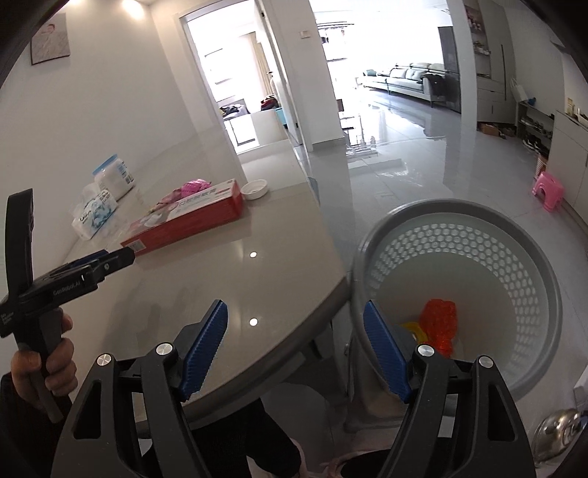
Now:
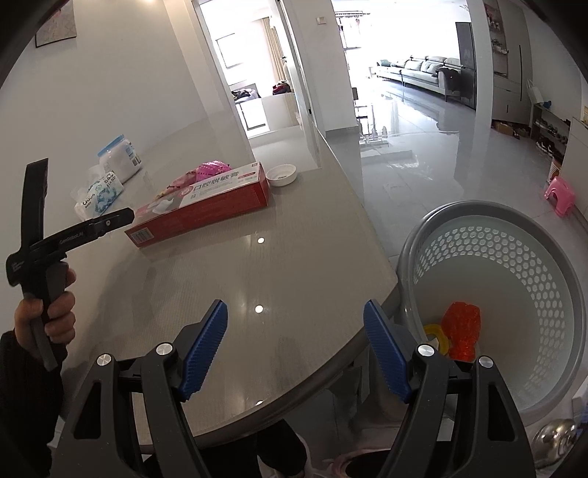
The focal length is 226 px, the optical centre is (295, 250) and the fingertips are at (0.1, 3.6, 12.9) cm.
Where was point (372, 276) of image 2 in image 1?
[323, 272]
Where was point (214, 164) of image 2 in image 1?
[197, 182]
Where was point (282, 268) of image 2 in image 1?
[251, 270]
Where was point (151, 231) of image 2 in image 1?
[143, 242]
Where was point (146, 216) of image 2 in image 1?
[138, 229]
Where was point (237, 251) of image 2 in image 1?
[215, 259]
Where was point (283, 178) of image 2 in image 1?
[255, 192]
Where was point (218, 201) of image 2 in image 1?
[199, 214]
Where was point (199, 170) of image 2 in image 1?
[183, 188]
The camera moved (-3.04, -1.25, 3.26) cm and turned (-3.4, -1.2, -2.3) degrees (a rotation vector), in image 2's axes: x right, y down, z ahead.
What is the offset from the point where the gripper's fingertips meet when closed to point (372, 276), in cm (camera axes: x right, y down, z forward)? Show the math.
In image 1: (323, 272)
Lens distortion: too large to triangulate
Depth by eye ~ 16.7 cm
Right of the camera ~ 6.0 cm
Down from the camera ~ 2.0 cm
From the fingertips = (right, down, depth) - fingertips = (6.0, 2.0, 16.7) - (0.1, 3.6, 12.9) = (5.9, -1.6, 3.8) cm
Between the fingers? no
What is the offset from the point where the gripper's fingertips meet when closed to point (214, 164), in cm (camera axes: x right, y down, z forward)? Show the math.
In image 1: (197, 182)
Lens distortion: too large to triangulate
Depth by eye ~ 29.5 cm
Right of the camera ~ -11.7 cm
Down from the camera ~ -12.5 cm
From the fingertips = (right, down, depth) - fingertips = (-11.7, -12.5, 29.5) - (0.1, 3.6, 12.9) = (-11.8, -16.1, 16.6) cm
Between the fingers? no
